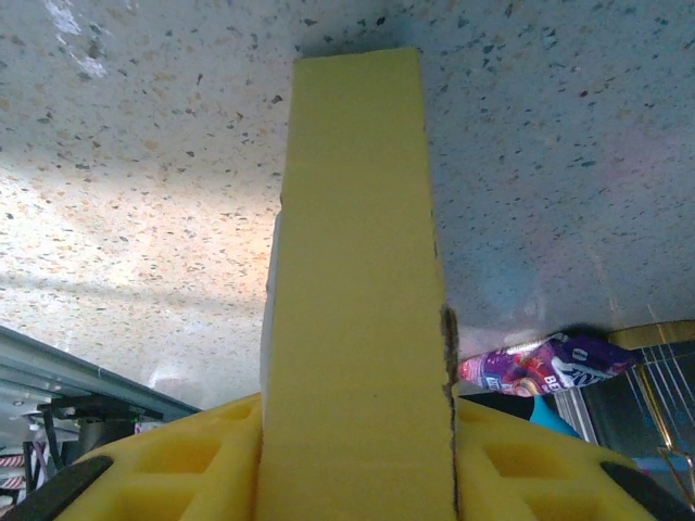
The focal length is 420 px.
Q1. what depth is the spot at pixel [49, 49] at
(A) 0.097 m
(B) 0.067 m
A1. A

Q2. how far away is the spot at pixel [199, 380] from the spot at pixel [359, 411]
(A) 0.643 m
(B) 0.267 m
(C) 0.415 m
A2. C

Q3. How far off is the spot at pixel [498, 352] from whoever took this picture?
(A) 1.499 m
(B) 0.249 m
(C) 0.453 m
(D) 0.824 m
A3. C

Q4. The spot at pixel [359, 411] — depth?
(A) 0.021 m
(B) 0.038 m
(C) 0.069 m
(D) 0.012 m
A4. C

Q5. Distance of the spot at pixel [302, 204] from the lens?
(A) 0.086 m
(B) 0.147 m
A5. A

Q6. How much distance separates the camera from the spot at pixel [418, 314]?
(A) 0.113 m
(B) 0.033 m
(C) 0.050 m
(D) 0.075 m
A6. D

